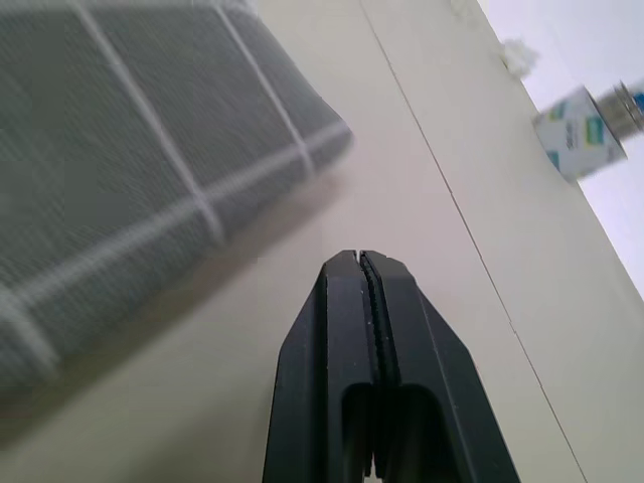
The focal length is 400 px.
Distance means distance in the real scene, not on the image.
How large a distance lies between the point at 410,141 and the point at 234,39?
0.369ft

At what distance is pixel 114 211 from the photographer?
7.5 cm

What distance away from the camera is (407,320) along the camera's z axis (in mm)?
67

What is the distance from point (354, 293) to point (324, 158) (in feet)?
0.200

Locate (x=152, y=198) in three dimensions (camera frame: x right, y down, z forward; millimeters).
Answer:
(-33, -9, 81)

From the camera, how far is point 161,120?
0.284 feet

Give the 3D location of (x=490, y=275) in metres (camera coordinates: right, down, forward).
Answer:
(0.086, 0.017, 0.196)

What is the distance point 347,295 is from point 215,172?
0.042 meters

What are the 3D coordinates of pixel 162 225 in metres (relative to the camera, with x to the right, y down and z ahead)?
(-0.031, -0.003, 0.080)

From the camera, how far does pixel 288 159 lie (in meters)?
0.110

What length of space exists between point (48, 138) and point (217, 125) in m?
0.036

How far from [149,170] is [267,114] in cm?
4.0

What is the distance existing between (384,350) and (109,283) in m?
0.050

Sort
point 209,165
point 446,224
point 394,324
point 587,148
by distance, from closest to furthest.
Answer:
1. point 394,324
2. point 209,165
3. point 446,224
4. point 587,148

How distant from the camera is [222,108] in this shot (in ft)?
0.326

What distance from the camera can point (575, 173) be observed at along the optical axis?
1.432 ft

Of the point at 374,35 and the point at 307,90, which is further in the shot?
the point at 374,35

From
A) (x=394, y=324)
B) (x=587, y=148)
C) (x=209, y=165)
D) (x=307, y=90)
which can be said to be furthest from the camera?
(x=587, y=148)

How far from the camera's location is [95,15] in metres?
0.084

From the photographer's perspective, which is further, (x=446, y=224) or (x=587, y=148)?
(x=587, y=148)

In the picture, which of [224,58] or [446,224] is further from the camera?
[446,224]

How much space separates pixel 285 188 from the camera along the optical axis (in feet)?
0.352

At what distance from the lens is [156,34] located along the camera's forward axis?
0.093 m
